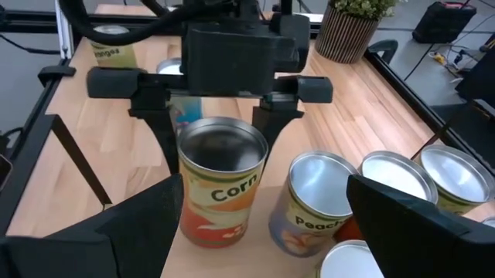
> is the gripper right of the silver-lidded can at [465, 181]
Answer yes or no.
No
> fingertips to the silver-lidded can at [465, 181], forward component along the gripper's pointing direction only? Roughly is fine.
~11 centimetres
